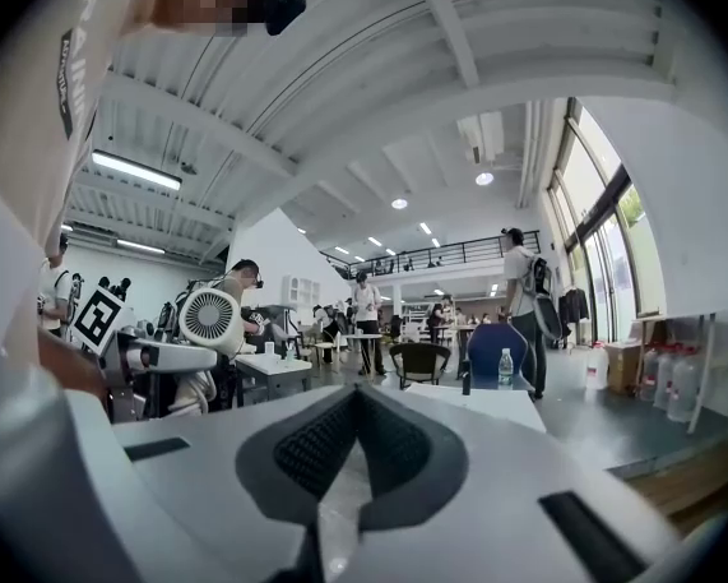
<question>Which sits closer to the camera, the point at (307, 269) or the point at (214, 214), in this frame?</question>
<answer>the point at (214, 214)</answer>
<question>Where along the depth axis is the point at (454, 138), counting from the camera?</question>
<answer>roughly 14.6 ft</answer>
<question>How much distance separates the camera from the point at (245, 245)?</question>
<answer>roughly 9.5 ft</answer>
<question>camera to the point at (411, 245) distance pls</question>
<answer>roughly 30.9 ft</answer>
<question>Depth to the point at (504, 345), please.</question>
<answer>roughly 4.1 ft</answer>
<question>What's the distance from my viewpoint to the point at (297, 251)?</question>
<answer>roughly 15.8 ft</answer>
<question>How far does the point at (214, 214) sit from the point at (297, 251)?</question>
<answer>roughly 7.4 ft</answer>
